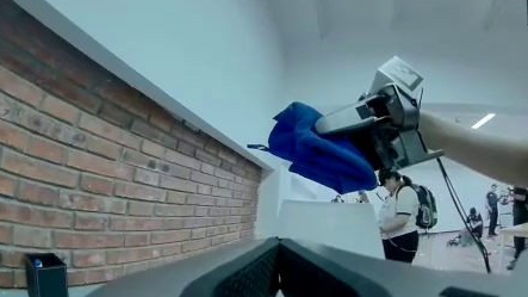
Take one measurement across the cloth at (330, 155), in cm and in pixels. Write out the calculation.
Actual size ≈ 15.6 cm
Edges: (276, 125), (376, 181)
Apparent size = √((376 − 276)² + (181 − 125)²) = 115 px
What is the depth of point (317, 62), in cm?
206.4
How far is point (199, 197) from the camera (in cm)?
90.3
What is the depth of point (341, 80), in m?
1.903
